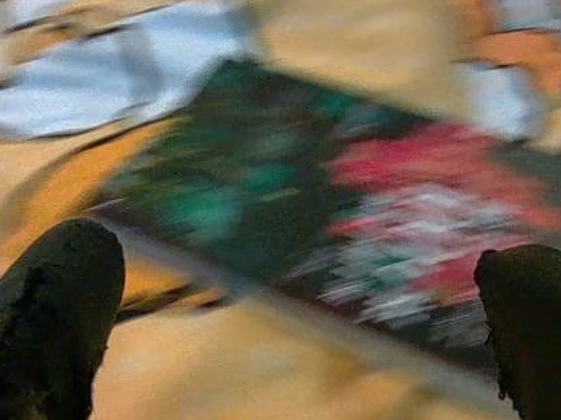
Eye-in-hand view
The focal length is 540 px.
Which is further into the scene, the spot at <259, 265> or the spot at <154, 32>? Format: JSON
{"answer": "spot at <154, 32>"}
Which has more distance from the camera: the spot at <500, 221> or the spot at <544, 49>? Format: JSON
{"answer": "spot at <544, 49>"}
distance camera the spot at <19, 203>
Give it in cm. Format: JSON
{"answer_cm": 25.1}
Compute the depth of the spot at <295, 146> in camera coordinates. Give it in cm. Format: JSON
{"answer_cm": 25.3}
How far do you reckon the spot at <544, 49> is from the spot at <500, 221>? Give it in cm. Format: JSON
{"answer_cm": 17.7}
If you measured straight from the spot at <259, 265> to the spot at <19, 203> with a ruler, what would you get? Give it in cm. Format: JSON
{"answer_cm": 12.7}
